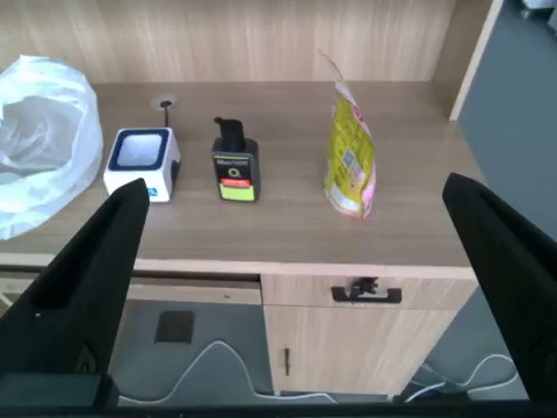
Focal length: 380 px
Depth-wise, how much farther is the open white plastic shopping bag at <5, 128> than the black pump bottle at <232, 163>? Roughly is fine. Estimated 11 centimeters.
Depth-wise, how much farther is the spot at pixel <229, 194> than the spot at pixel <125, 268>? Roughly is fine. Estimated 49 centimeters.
What's the z-distance of the spot at pixel <165, 225> from the camera? Roughly is fine. Roughly 57 centimeters from the viewpoint.
For this photo, is the yellow-green snack pouch at <351, 148> or the spot at pixel <472, 24> closer to the camera? The yellow-green snack pouch at <351, 148> is closer.
I want to know how far the open white plastic shopping bag at <5, 128> is from the spot at pixel <472, 24>. Roughly is fine. Roughly 83 centimeters in a straight line.
Is the white barcode scanner at <142, 161> more than 27 centimeters from where the picture was taken? (yes/no) Yes
